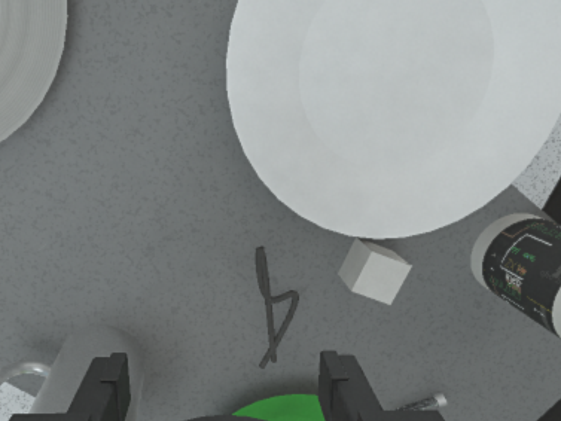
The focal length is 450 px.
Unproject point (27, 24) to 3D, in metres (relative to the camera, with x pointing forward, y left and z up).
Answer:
(0.268, 0.159, 0.116)

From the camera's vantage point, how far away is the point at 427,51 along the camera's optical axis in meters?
0.329

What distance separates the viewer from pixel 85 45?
288mm

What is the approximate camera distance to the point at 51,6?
26.5 cm

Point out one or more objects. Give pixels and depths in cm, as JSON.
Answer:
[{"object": "bolt", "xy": [426, 403], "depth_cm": 40.4}, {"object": "block", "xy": [374, 271], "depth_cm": 33.3}, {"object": "plate", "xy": [402, 51], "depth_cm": 32.5}]

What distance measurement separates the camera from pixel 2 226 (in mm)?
305

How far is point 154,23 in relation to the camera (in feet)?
0.962

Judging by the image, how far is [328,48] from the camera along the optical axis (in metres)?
0.315

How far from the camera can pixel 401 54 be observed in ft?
1.069

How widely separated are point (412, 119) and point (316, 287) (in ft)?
0.473

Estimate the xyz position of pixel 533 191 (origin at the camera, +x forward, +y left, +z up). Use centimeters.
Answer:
(37.7, -19.0, 1.3)

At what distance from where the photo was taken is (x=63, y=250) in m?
0.318
